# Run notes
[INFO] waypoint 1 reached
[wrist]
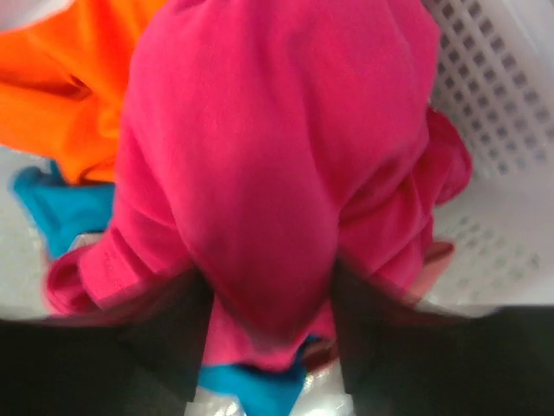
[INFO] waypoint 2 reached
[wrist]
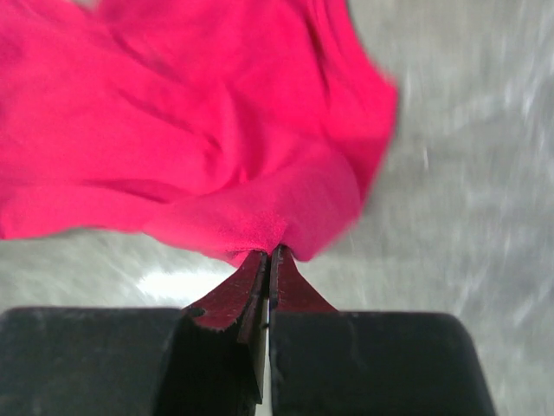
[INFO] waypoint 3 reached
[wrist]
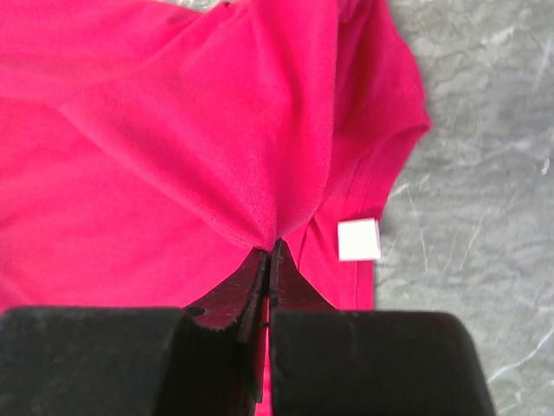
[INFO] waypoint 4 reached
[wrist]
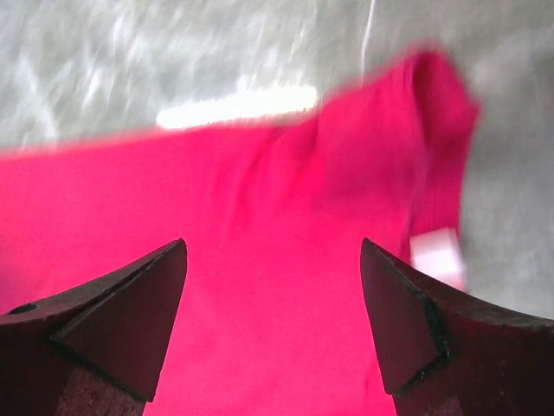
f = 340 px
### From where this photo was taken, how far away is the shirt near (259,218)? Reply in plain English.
The camera sees the shirt near (259,218) at a depth of 0.240 metres.

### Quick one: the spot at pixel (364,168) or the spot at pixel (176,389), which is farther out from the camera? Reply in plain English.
Of the spot at pixel (176,389) and the spot at pixel (364,168), the one sitting further away is the spot at pixel (176,389).

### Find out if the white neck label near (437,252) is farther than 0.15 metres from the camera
Yep

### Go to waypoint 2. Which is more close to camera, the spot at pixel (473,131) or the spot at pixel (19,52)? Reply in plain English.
In the comparison between the spot at pixel (473,131) and the spot at pixel (19,52), the closer to the camera is the spot at pixel (473,131).

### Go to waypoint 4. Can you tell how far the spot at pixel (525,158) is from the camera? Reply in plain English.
The range from the camera to the spot at pixel (525,158) is 0.188 metres.

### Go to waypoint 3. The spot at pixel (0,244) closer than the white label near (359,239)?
Nope

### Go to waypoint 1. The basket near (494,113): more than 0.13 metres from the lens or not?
Yep

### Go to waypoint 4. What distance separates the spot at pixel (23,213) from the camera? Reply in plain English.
The distance from the camera to the spot at pixel (23,213) is 0.307 metres.

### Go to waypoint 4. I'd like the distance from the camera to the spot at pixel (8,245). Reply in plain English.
The depth of the spot at pixel (8,245) is 0.326 metres.

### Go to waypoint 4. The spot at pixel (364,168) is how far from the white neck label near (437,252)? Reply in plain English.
Going straight from the white neck label near (437,252) to the spot at pixel (364,168) covers 0.067 metres.

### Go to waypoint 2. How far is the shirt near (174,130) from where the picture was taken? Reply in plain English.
From where the picture was taken, the shirt near (174,130) is about 0.342 metres away.

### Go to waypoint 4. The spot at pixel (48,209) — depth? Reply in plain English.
The scene depth at the spot at pixel (48,209) is 0.297 metres.

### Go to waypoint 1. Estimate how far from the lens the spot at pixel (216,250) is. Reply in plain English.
The photo places the spot at pixel (216,250) at a depth of 0.105 metres.

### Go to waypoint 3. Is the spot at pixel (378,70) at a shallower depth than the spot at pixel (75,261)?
Yep

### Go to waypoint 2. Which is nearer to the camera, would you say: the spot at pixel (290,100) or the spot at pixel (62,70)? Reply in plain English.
Measured from the camera, the closer of the spot at pixel (290,100) and the spot at pixel (62,70) is the spot at pixel (290,100).

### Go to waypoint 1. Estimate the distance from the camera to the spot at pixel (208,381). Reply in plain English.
The camera is separated from the spot at pixel (208,381) by 0.172 metres.

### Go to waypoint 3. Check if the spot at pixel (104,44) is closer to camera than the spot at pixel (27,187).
Yep

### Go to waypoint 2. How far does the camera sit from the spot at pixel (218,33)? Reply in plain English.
Looking through the camera, the spot at pixel (218,33) is about 0.329 metres away.

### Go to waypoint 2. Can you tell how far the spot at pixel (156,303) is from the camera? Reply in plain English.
The distance from the camera to the spot at pixel (156,303) comes out to 0.354 metres.

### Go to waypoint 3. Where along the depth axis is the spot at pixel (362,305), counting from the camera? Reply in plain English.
From the lens, the spot at pixel (362,305) is about 0.260 metres away.

